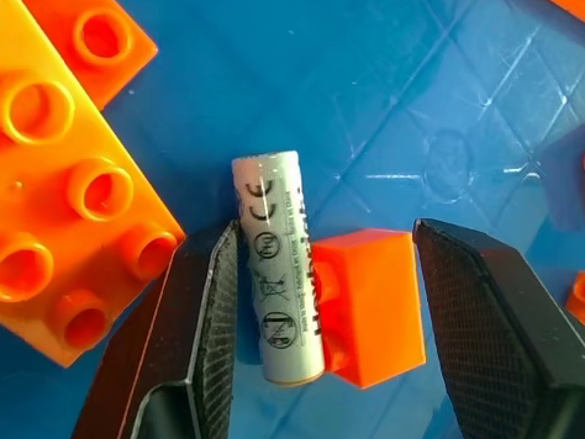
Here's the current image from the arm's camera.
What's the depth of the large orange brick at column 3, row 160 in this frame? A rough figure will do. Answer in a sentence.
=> The large orange brick at column 3, row 160 appears at a camera distance of 6 centimetres.
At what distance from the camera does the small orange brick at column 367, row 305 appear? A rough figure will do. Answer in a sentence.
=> The distance between the lens and the small orange brick at column 367, row 305 is 10 centimetres.
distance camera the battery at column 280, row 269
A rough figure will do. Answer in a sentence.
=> Along the camera's viewing axis, the battery at column 280, row 269 is 10 centimetres out.
